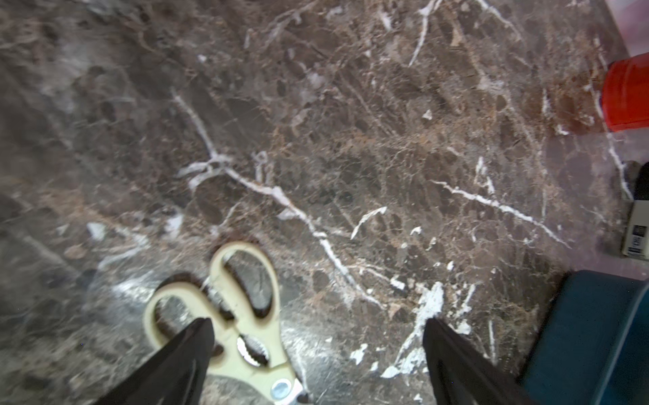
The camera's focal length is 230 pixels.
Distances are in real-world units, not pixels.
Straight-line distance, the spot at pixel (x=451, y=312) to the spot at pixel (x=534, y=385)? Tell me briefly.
Looks like 0.162 metres.
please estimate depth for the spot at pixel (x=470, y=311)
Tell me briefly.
0.254 metres.
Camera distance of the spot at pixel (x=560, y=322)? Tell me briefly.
0.288 metres, roughly.
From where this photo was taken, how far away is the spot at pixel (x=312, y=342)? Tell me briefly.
About 0.189 metres.
